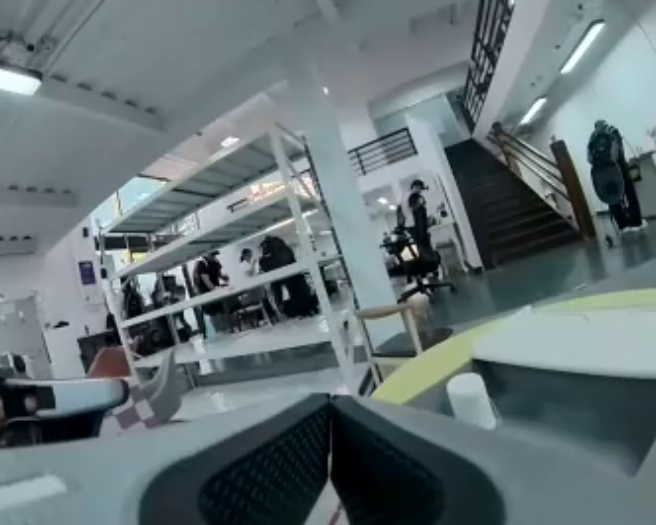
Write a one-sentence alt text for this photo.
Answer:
A tilted view past a gripper's dark fingers into a bright workspace with white metal shelves, a staircase and several people.
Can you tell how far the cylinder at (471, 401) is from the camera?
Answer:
0.27 m
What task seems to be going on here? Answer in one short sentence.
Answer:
No clear task can be made out, though the gripper may be about to work at the table in front of it.
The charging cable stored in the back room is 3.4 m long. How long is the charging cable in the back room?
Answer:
3.4 m
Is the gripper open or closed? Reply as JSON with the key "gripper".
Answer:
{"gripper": "closed"}
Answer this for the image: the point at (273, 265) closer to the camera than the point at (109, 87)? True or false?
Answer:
False
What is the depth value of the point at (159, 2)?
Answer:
1.39 m
